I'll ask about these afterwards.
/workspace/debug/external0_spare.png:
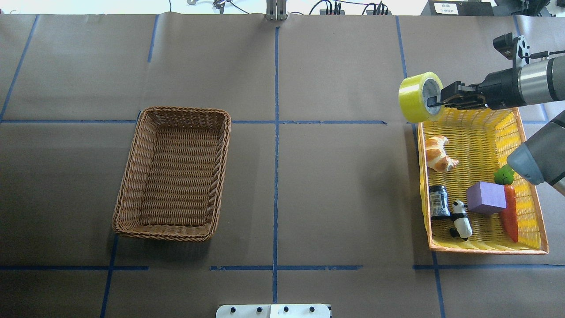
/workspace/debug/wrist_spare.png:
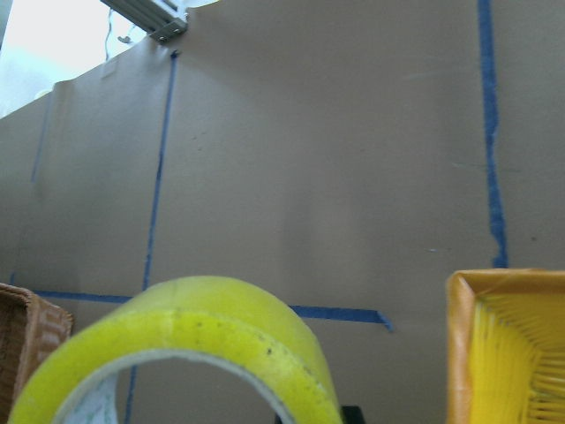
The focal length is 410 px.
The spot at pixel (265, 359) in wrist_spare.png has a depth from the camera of 9.8 centimeters.
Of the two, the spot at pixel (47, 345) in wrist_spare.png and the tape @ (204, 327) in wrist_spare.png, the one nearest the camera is the tape @ (204, 327) in wrist_spare.png.
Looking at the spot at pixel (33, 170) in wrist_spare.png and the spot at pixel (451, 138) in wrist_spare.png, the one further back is the spot at pixel (33, 170) in wrist_spare.png.
